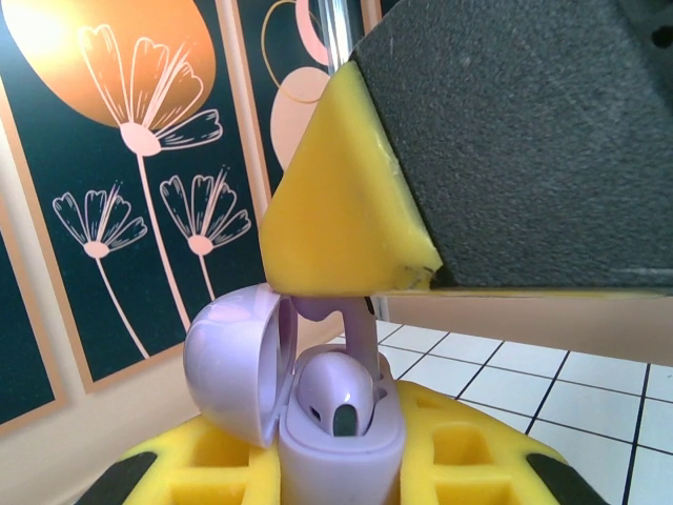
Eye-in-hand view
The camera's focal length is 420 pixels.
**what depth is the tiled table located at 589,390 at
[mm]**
538 millimeters

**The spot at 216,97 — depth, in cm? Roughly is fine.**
65 centimeters

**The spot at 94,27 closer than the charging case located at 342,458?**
No

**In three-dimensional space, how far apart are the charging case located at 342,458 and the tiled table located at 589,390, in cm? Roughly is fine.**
60 centimeters

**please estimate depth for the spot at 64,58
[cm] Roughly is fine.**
50 centimeters

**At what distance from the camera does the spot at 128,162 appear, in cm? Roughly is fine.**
56 centimeters

